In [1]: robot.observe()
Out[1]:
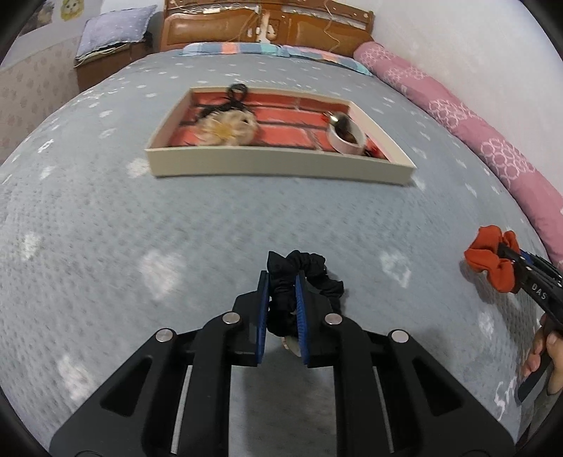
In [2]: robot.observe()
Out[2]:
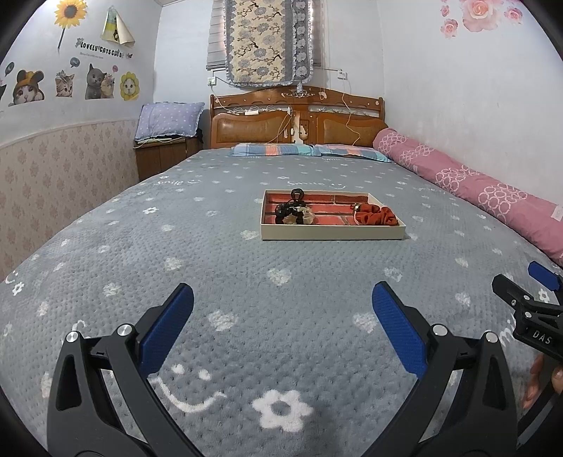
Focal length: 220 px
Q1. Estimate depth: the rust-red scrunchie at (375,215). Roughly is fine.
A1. ~45 cm

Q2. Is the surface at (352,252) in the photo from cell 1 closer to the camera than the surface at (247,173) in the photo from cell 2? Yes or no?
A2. yes

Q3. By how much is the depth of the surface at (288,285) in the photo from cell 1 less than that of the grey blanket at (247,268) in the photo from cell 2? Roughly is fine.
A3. 25 cm

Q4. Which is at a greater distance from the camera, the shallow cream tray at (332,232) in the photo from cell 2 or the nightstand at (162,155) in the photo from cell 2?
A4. the nightstand

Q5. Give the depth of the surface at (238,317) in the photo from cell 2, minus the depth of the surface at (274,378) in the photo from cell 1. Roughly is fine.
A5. 15 cm

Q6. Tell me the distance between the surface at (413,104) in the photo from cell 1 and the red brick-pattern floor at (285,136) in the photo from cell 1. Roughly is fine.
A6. ~102 cm

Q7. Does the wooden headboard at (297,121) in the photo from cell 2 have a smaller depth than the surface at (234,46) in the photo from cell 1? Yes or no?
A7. no

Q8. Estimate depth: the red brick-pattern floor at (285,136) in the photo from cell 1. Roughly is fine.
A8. ~30 cm

